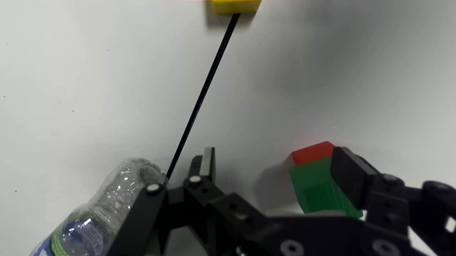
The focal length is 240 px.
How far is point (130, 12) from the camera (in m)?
0.282
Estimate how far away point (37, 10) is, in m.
0.281
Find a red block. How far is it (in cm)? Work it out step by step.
Location: (309, 154)
Edge pixels: (293, 159), (334, 146)
Apparent size = sqrt((334 - 293)^2 + (159 - 146)^2) = 43 px
Physical size ≈ 5.2 cm
Depth = focal length * physical size / apparent size = 240 * 5.2 / 43 = 29.0 cm
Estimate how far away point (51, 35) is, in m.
0.288
